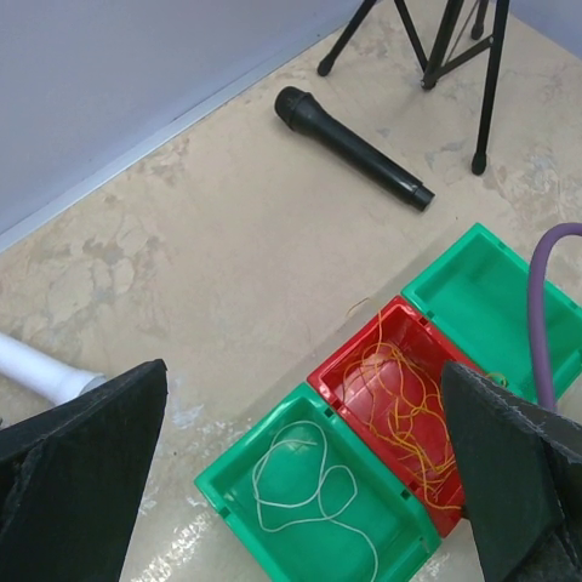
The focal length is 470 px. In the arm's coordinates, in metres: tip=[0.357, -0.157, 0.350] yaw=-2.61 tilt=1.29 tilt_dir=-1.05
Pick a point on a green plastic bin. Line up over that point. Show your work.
Green plastic bin: at (321, 551)
Spot straight below the gripper: (301, 472)
Offset right in the picture ≈ 0.019 m
Offset up in the picture ≈ -0.067 m
Picture right, in the arm's axes = (cos(yaw), sin(yaw)) = (cos(-2.61), sin(-2.61)) = (-0.862, -0.507)
Picture up, in the arm's axes = (-sin(yaw), cos(yaw)) = (0.507, -0.862)
Move = offset right * picture right + offset up * picture up = 0.019 * (-0.862, -0.507) + (-0.067) * (0.507, -0.862) = (-0.050, 0.048) m
New position = tip + move = (0.357, -0.157) + (-0.050, 0.048) = (0.307, -0.109) m
Length of the move = sqrt((-0.050)^2 + 0.048^2) = 0.069 m
Lined up before the move (within 0.02 m)? 0.069 >= 0.02, so no
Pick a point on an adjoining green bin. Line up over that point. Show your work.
Adjoining green bin: at (472, 291)
Spot straight below the gripper: (301, 472)
Offset right in the picture ≈ 0.190 m
Offset up in the picture ≈ 0.192 m
Picture right, in the arm's axes = (cos(yaw), sin(yaw)) = (cos(-2.61), sin(-2.61)) = (-0.862, -0.507)
Picture up, in the arm's axes = (-sin(yaw), cos(yaw)) = (0.507, -0.862)
Move = offset right * picture right + offset up * picture up = 0.190 * (-0.862, -0.507) + 0.192 * (0.507, -0.862) = (-0.066, -0.262) m
New position = tip + move = (0.357, -0.157) + (-0.066, -0.262) = (0.291, -0.419) m
Length of the move = sqrt((-0.066)^2 + (-0.262)^2) = 0.270 m
Lined up before the move (within 0.02 m)? 0.270 >= 0.02, so no
